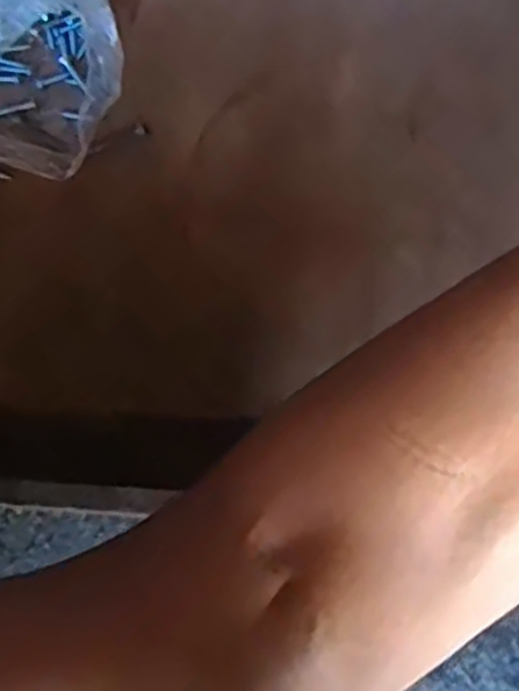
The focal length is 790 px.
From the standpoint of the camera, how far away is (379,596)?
237 mm

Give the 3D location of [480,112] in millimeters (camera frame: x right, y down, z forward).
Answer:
(108, -114, 373)

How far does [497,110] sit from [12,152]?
0.23 metres

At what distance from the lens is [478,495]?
0.23 m

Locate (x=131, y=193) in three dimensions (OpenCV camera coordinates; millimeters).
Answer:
(-58, -70, 357)

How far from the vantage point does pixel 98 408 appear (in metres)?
0.34

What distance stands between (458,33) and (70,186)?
0.21 m

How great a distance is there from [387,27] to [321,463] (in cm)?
24.7

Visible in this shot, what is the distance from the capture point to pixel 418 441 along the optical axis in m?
0.23

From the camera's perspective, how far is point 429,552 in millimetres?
236

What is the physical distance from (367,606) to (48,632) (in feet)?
0.28

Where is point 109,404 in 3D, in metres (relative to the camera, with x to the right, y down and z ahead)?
(-0.062, 0.022, 0.343)

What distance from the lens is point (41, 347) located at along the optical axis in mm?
343

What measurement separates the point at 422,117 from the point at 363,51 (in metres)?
0.05

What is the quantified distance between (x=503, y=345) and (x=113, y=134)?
0.728 feet

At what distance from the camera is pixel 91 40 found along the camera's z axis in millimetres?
339

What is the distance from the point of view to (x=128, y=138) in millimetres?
367

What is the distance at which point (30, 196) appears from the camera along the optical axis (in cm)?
35.6
